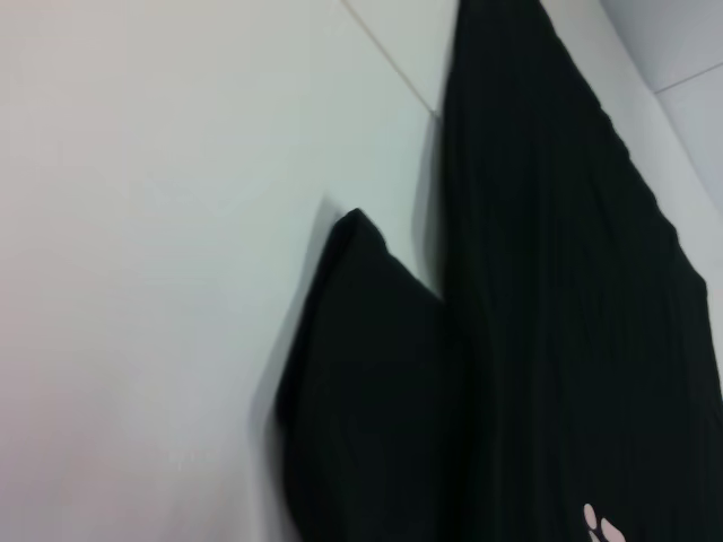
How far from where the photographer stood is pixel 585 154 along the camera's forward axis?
582 mm

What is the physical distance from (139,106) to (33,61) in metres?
0.033

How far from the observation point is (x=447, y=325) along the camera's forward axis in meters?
0.322

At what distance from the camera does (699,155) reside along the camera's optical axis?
1053 mm

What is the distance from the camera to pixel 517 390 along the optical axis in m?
0.351

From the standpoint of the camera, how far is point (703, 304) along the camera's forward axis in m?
0.767

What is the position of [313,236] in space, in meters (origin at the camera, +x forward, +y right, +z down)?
(0.263, -0.015, -0.015)

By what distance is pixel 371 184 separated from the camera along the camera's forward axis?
30.9 centimetres

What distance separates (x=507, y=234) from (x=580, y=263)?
4.50 inches

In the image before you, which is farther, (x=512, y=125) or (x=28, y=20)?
(x=512, y=125)

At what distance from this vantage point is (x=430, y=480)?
0.275m

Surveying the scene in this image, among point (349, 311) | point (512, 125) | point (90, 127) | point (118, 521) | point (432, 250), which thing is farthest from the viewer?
point (512, 125)

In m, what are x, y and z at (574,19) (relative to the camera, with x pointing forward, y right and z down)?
(0.730, 0.232, -0.270)

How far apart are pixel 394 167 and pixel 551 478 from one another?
6.98 inches

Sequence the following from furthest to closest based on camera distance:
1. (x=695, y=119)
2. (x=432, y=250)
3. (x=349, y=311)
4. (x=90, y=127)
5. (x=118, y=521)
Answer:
(x=695, y=119)
(x=432, y=250)
(x=349, y=311)
(x=90, y=127)
(x=118, y=521)

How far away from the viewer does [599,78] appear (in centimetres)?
73.7

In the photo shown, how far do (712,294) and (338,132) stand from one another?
73.2 cm

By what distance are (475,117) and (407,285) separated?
15.2 cm

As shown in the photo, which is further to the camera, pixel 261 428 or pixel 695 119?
pixel 695 119

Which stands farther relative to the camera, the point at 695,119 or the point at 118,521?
the point at 695,119

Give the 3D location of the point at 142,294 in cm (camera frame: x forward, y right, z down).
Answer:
(19.1, -5.8, 0.5)

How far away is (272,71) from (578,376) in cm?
27.0

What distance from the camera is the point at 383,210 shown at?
311mm
